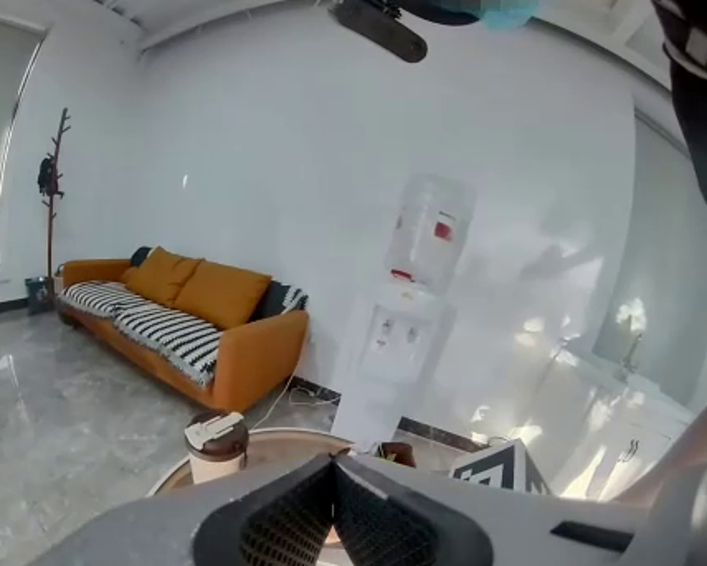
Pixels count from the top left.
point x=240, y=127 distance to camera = 150 centimeters
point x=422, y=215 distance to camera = 106 centimeters
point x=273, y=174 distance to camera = 146 centimeters
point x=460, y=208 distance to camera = 107 centimeters
